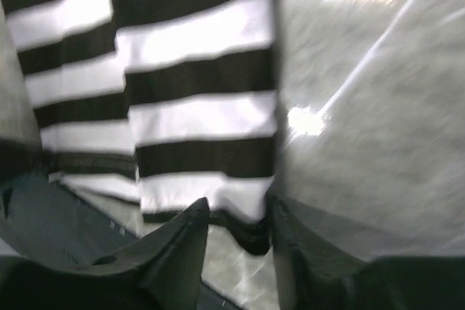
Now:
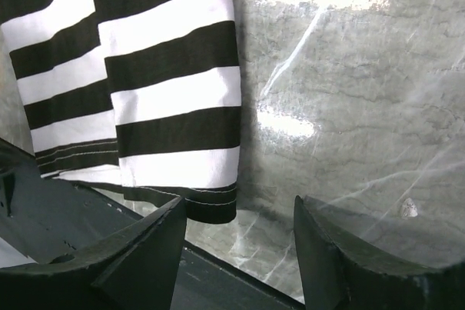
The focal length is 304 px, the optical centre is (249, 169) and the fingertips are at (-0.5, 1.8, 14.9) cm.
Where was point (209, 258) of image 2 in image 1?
[213, 290]
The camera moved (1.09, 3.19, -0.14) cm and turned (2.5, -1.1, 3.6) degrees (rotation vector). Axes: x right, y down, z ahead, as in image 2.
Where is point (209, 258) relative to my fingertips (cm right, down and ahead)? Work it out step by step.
In image 1: (213, 290)
Lens distortion: small
With the camera's turn undone = (213, 290) rotated by (-2.5, 1.1, -3.6) degrees = (226, 307)
Shift in y = 307 - 258 = 49 px
Pixels from centre = 307 - 169 = 138 px
Depth = (focal length * move down - pixels from centre * move ahead) / shift = (304 * 3.19 - 138 * (-0.14)) / 49 = (969.76 - (-19.32)) / 49 = 989.08 / 49 = 20.2 cm
Right of the camera = (x - centre x) * depth / focal length = (209 - 249) * 20.2 / 304 = -2.7 cm
Down from the camera = (y - centre y) * depth / focal length = (258 - 169) * 20.2 / 304 = 5.9 cm
Offset = (right, down, depth) - fingertips = (-2.7, 5.9, 20.2) - (-0.5, 1.8, 14.9) = (-2.2, 4.1, 5.3) cm
Would closing now pinch that exact spot? no
